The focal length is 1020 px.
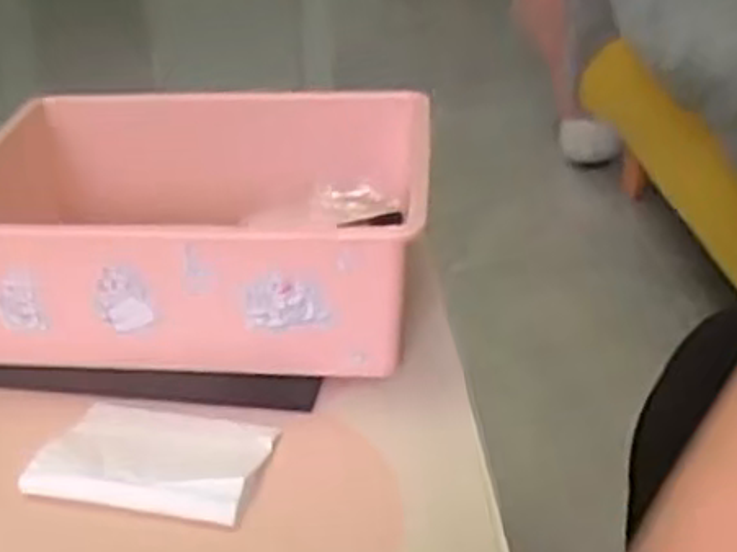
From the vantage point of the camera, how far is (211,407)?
24.47 inches

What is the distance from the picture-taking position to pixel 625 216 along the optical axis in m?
1.68

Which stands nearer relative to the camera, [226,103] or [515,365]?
[226,103]

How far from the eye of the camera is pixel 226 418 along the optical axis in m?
0.61

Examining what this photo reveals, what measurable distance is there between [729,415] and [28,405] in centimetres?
43.8

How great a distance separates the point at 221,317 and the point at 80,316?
3.53 inches

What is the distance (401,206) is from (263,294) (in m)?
0.22

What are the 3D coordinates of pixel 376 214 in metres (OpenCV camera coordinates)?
(0.004, -0.047, 0.801)

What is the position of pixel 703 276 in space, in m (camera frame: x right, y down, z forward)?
(0.479, 0.004, 1.571)

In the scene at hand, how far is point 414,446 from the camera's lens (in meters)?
0.57

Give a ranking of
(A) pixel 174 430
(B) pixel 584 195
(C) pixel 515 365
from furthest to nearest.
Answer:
(B) pixel 584 195, (C) pixel 515 365, (A) pixel 174 430

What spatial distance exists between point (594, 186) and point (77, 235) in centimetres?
134.0

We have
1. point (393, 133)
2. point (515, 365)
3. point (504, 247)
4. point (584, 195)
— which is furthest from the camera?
point (584, 195)

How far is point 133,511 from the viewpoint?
0.53 meters

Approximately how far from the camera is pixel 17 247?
593 millimetres

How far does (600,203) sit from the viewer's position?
1.73 m

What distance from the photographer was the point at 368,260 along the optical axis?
0.58 meters

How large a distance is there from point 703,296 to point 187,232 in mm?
1108

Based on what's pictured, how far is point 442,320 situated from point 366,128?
19.0cm

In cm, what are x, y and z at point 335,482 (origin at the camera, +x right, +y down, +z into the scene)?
(-1.8, 11.2, 55.1)

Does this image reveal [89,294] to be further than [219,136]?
No

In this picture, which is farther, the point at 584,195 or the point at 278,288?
the point at 584,195

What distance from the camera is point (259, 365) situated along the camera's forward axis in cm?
63.7
